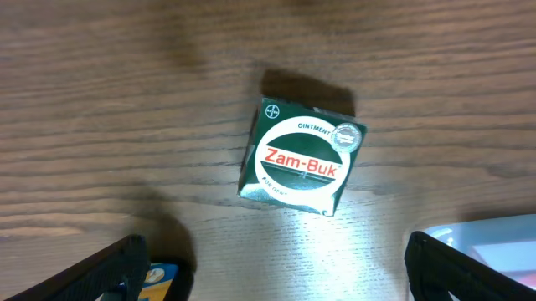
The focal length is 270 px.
Input: With the gripper opened to 6 in, will the box fit between the fingers? Answer in JSON.
Output: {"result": true}
